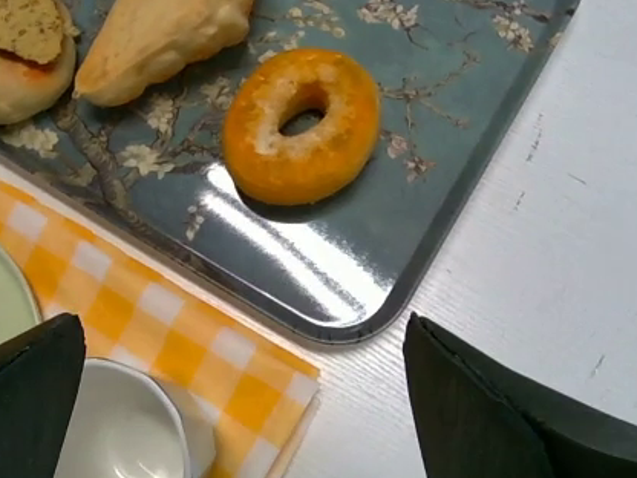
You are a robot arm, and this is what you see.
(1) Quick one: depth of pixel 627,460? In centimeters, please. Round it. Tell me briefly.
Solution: I'd say 7 centimeters.
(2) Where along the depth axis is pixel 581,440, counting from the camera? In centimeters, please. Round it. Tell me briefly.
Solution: 8 centimeters, roughly.
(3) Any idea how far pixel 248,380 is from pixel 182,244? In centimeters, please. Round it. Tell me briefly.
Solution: 9 centimeters
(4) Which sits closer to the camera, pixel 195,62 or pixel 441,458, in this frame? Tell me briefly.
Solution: Pixel 441,458 is closer to the camera.
